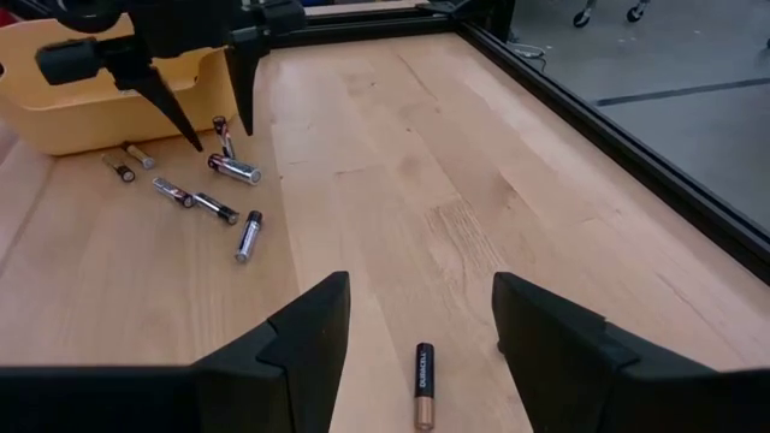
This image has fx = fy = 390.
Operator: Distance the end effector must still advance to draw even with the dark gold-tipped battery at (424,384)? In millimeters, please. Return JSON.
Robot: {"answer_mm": 66}
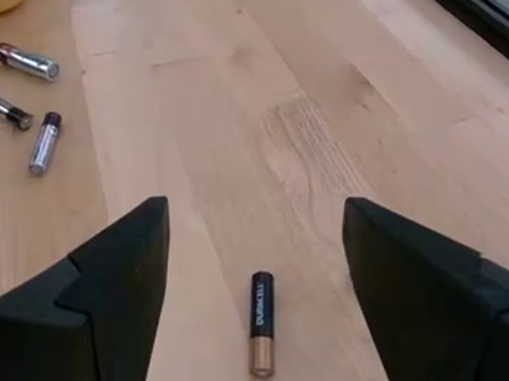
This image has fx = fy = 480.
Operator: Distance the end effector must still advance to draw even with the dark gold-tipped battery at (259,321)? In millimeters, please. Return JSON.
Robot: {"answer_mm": 68}
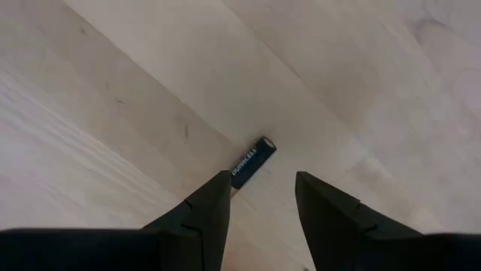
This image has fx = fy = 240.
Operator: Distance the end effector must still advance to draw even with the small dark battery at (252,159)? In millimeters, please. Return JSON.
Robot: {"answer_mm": 20}
